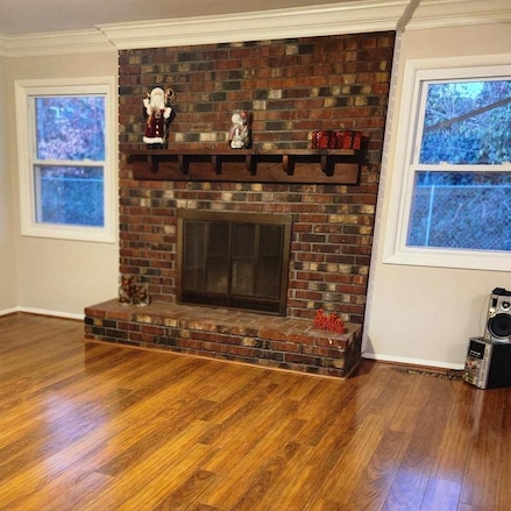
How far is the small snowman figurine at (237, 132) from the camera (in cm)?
462.1
